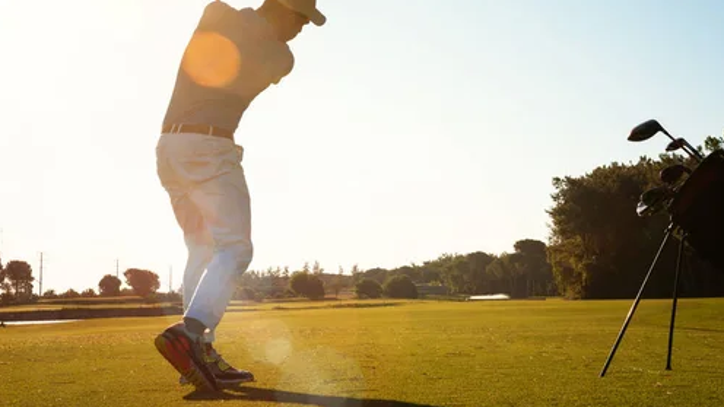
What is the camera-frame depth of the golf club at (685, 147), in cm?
579.7
